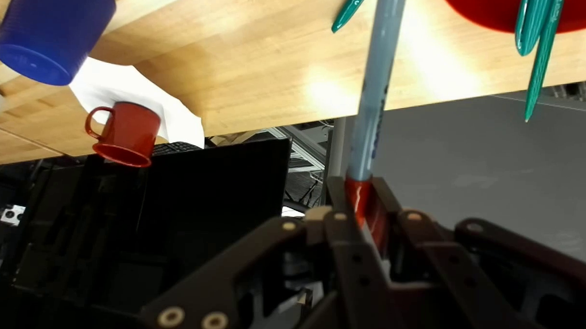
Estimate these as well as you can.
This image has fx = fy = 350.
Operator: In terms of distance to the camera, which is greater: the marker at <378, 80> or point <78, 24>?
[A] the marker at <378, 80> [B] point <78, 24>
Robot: [B] point <78, 24>
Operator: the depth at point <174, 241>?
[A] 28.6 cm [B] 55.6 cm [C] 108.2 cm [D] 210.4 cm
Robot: [C] 108.2 cm
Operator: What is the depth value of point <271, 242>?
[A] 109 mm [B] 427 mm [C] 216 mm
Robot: [A] 109 mm
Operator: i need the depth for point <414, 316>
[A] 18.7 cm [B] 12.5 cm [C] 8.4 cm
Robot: [C] 8.4 cm
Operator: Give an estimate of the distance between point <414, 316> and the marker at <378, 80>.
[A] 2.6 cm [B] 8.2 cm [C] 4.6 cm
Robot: [B] 8.2 cm
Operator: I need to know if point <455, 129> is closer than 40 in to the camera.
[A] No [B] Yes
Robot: [A] No
